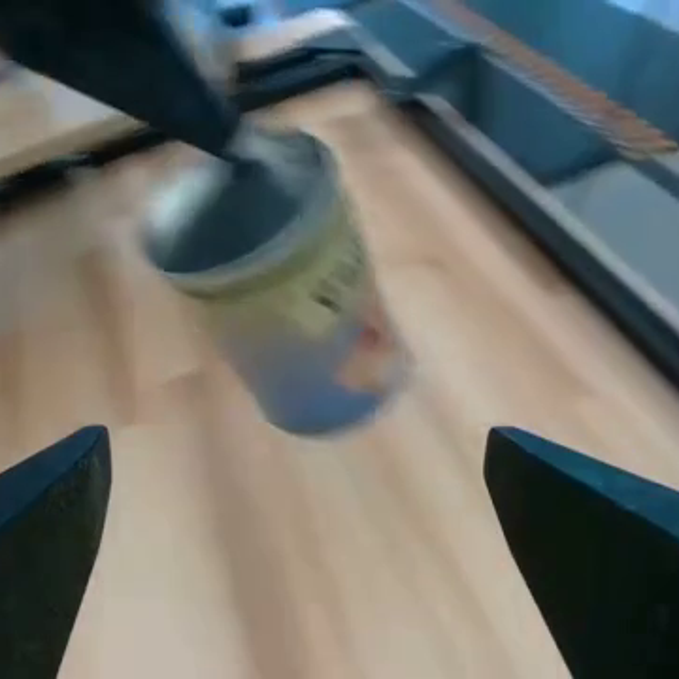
How far does the blue-sided can near (251, 234) sit to either side of the jaws? Something like 1.0 cm left.
would 5.3 cm of forward travel leave the gripper short of the blue-sided can near (251, 234)
(yes/no) yes
As the gripper's camera sees it, which way, up or down, to aim at the blue-sided can near (251, 234)? Shift up.
